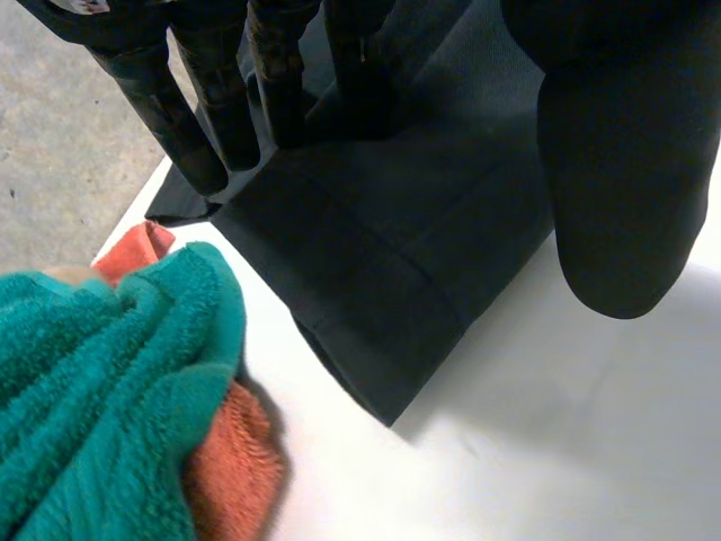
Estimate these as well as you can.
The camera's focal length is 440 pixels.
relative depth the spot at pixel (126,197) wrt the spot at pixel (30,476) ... 39 centimeters
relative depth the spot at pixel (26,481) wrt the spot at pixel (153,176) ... -40 centimeters
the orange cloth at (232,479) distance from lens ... 15 centimeters
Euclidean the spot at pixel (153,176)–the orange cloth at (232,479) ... 47 centimeters
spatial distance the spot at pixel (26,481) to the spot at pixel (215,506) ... 6 centimeters
